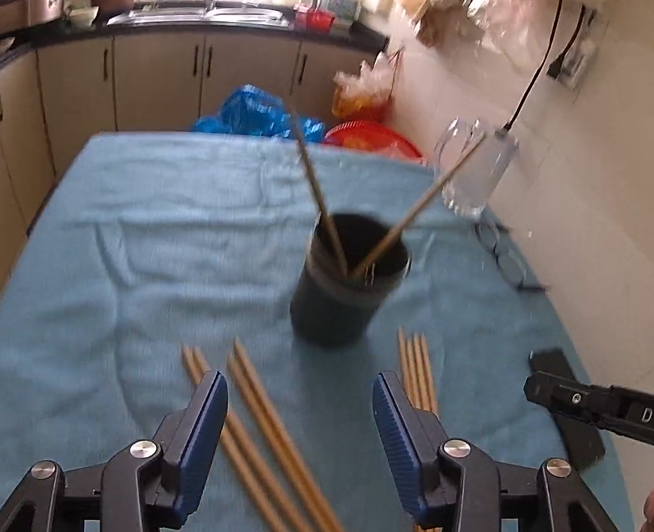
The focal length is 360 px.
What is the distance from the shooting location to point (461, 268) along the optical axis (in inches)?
18.03

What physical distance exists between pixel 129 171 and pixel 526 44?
77.5cm

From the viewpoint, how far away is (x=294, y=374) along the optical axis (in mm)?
290

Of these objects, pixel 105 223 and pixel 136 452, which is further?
pixel 105 223

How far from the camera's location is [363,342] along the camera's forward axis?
33.4 cm

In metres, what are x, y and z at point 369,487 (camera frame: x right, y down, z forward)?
(0.036, 0.169, 0.236)

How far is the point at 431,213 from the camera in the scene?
0.534m

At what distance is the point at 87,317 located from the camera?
266mm

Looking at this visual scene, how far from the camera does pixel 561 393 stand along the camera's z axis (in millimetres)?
161

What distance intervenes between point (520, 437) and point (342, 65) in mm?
1408

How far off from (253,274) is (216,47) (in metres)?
1.195

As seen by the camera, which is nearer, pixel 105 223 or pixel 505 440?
pixel 505 440

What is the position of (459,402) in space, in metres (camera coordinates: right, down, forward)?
(0.131, 0.130, 0.312)

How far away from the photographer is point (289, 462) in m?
0.232

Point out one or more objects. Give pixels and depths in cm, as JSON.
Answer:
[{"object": "light blue cloth", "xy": [83, 261], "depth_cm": 30.5}]

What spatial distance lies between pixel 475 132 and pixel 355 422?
0.455 metres

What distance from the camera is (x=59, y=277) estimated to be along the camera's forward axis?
0.282 m

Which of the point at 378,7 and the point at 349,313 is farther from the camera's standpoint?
the point at 378,7
